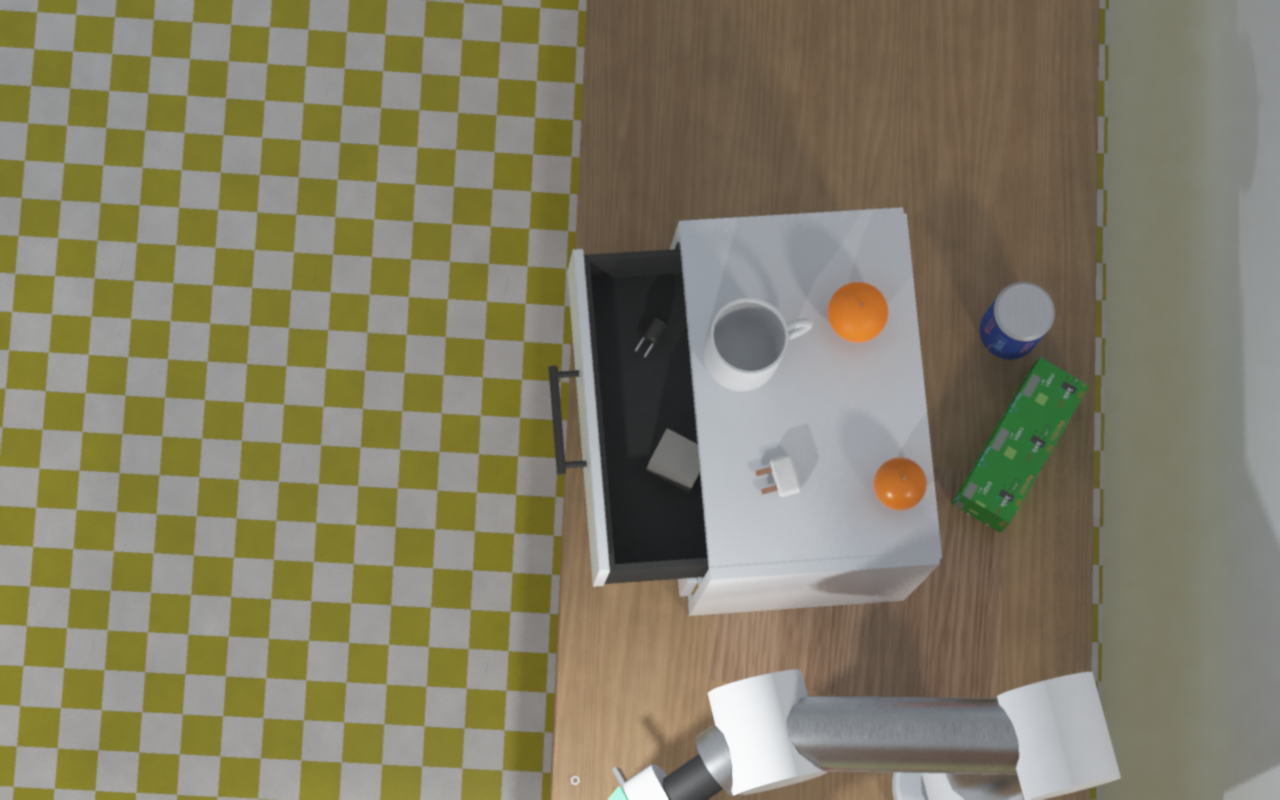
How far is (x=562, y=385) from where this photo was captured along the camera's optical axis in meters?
4.82

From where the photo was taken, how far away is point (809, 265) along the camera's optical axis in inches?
154.85

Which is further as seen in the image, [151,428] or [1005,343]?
[151,428]

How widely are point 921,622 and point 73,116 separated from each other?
4.984ft

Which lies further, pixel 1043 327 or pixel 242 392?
pixel 242 392

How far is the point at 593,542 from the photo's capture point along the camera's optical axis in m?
3.91

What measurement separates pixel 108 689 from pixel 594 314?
1.07 m

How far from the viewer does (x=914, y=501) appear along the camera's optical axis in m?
3.84

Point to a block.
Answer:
(676, 460)

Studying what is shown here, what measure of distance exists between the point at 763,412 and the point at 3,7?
155.5cm

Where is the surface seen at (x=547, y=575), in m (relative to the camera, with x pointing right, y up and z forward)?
(-0.130, -0.246, 4.761)

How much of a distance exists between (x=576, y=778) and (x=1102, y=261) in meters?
1.32

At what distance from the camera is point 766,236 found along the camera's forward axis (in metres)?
3.94

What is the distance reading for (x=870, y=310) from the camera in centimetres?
386.2

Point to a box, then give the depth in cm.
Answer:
(1020, 444), 411.1 cm

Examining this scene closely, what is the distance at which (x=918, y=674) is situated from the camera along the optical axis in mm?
4110

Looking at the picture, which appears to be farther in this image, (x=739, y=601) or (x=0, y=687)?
(x=0, y=687)

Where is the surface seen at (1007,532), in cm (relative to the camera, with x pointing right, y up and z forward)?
(45.0, -16.2, 415.6)

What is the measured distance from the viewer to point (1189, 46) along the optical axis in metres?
4.46
